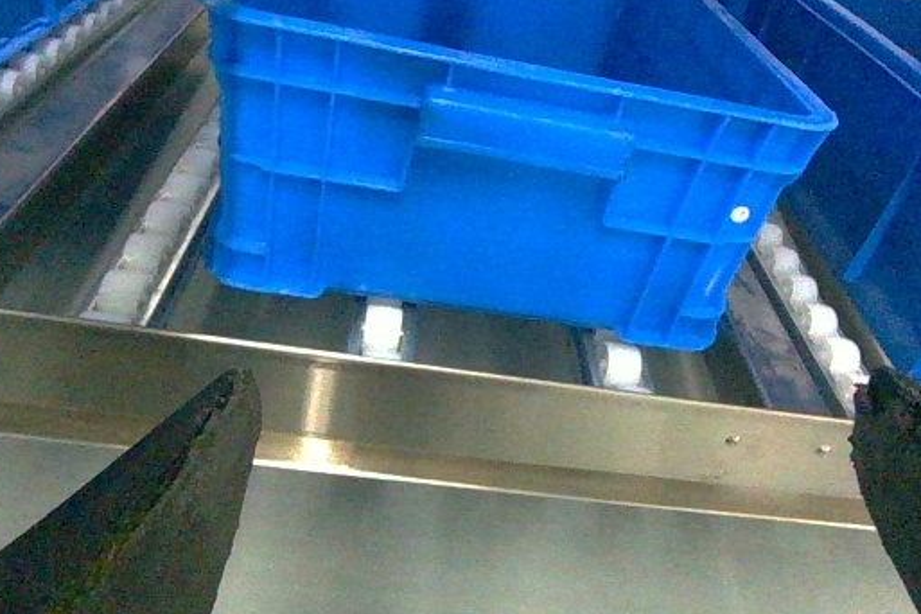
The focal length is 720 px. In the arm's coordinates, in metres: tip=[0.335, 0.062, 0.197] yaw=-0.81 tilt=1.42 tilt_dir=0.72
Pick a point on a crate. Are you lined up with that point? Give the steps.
Crate: at (471, 122)
Spot straight below the gripper: below the image
Error right in the image: about 0.008 m
Error up in the image: about 0.227 m
Image right, in the arm's axes = (cos(yaw), sin(yaw)) = (cos(-0.81), sin(-0.81)) = (0.689, -0.724)
Image up, in the arm's axes = (-sin(yaw), cos(yaw)) = (0.724, 0.689)
Move = error right * image right + error up * image up = 0.008 * (0.689, -0.724) + 0.227 * (0.724, 0.689) = (0.170, 0.151) m
Target = tip + move = (0.335, 0.062) + (0.170, 0.151) = (0.505, 0.213) m
Distance to move = sqrt(0.170^2 + 0.151^2) = 0.227 m
Lined up (within 0.02 m)? 0.227 >= 0.02, so no
